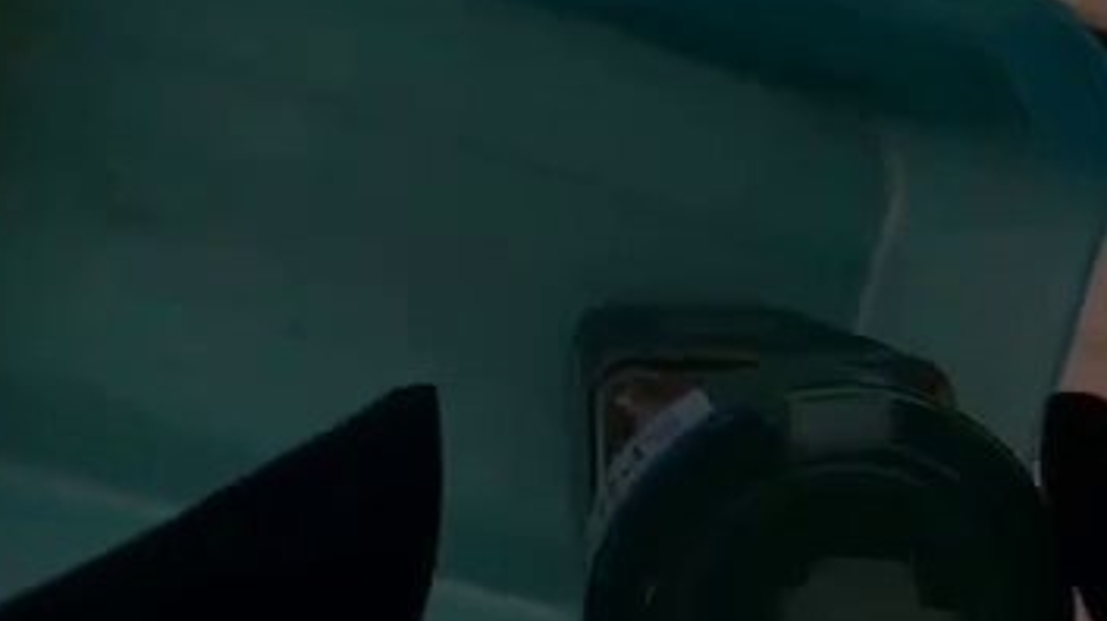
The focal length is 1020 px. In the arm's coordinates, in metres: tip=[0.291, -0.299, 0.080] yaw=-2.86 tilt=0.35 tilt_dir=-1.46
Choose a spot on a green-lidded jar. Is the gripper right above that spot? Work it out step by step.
Green-lidded jar: at (823, 597)
Where the gripper would land: (765, 426)
Gap right in the image ≈ 0.002 m
Gap up in the image ≈ -0.012 m
Image right, in the arm's axes = (cos(yaw), sin(yaw)) = (cos(-2.86), sin(-2.86)) = (-0.961, -0.278)
Image up, in the arm's axes = (-sin(yaw), cos(yaw)) = (0.278, -0.961)
Move = gap right * image right + gap up * image up = 0.002 * (-0.961, -0.278) + (-0.012) * (0.278, -0.961) = (-0.005, 0.011) m
New position = tip + move = (0.291, -0.299) + (-0.005, 0.011) = (0.286, -0.288) m
Distance to move = sqrt((-0.005)^2 + 0.011^2) = 0.012 m
Lined up (within 0.02 m)? 0.012 < 0.02, so yes
